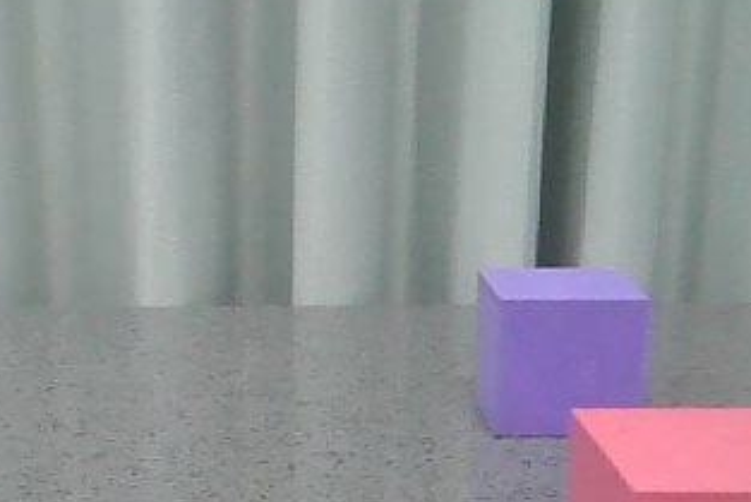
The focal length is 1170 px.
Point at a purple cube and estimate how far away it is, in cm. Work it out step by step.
Position in the image: (565, 332)
Opposite edges: (563, 267), (563, 433)
Apparent size = 433 - 267 = 166 px
Actual size ≈ 7.5 cm
Distance from the camera = focal length × actual size / apparent size = 1170 × 7.5 / 166 = 52.9 cm
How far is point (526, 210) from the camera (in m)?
0.708
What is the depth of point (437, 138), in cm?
72.2
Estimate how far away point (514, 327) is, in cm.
48.2
